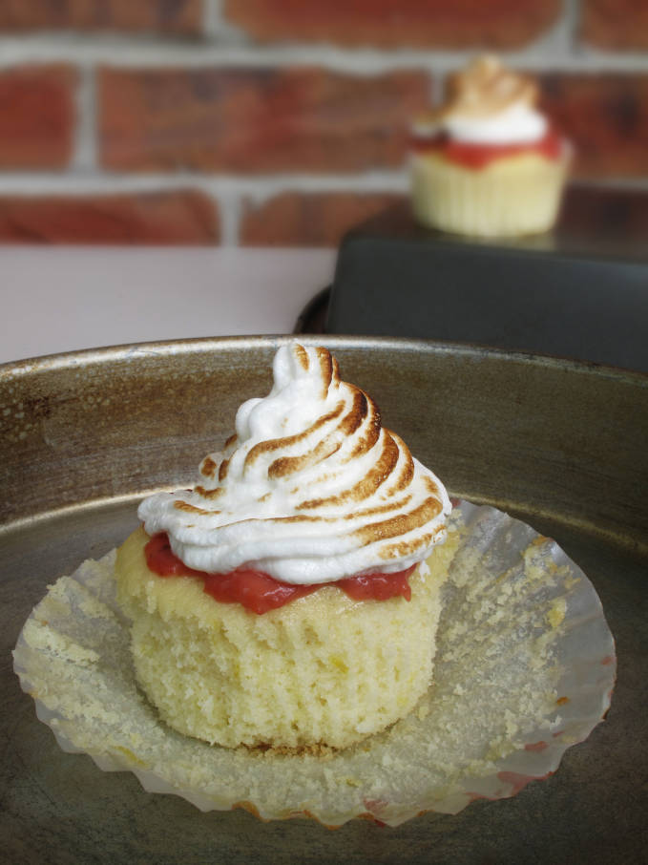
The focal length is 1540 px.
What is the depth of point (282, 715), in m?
0.351
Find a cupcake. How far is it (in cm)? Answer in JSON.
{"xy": [290, 573], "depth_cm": 33.8}
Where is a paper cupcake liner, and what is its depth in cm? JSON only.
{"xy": [401, 770], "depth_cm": 33.9}
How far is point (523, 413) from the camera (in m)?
0.437
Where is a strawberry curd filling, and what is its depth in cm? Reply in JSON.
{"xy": [266, 585], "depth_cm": 34.2}
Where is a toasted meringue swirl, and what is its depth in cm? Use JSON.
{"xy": [304, 486], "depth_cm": 35.2}
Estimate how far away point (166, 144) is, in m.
0.765
